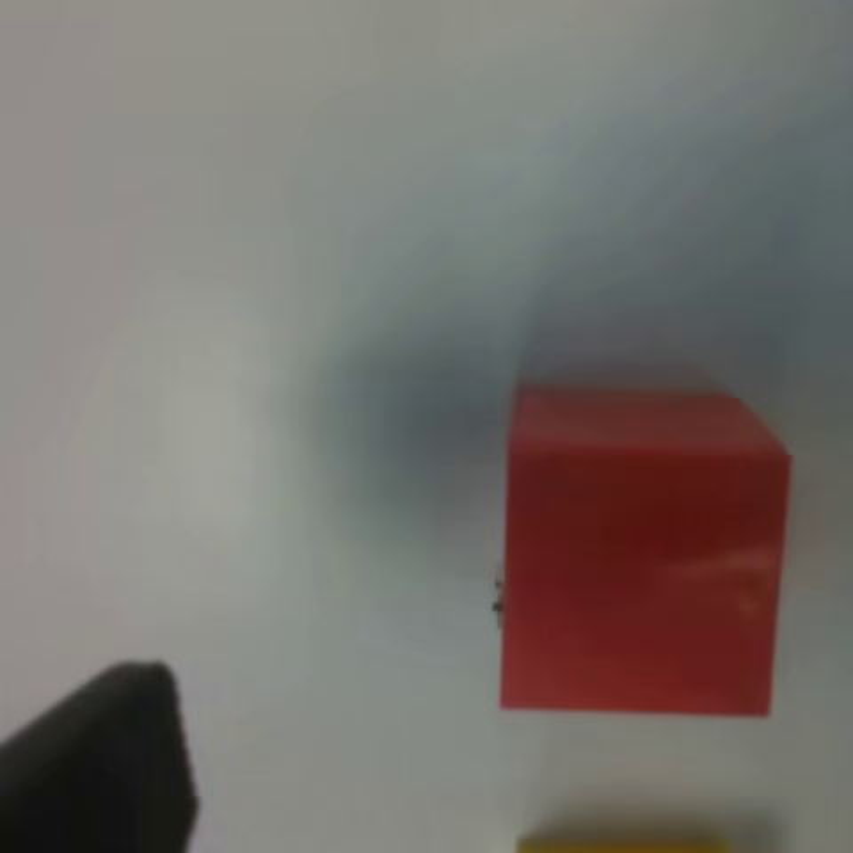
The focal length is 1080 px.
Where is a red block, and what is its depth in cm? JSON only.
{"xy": [645, 534], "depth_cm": 15.3}
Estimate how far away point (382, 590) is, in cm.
19.4
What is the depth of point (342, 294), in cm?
18.5
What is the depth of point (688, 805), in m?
0.205
